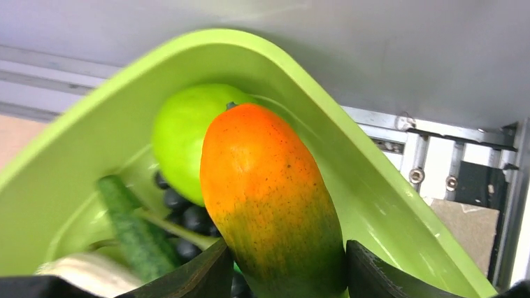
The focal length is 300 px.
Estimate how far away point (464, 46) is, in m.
0.149
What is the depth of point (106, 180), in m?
0.221
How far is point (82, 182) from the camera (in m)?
0.219
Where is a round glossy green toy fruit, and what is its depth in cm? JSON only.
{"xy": [192, 108], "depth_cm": 17.4}
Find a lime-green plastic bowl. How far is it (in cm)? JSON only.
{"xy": [49, 220], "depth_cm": 22.0}
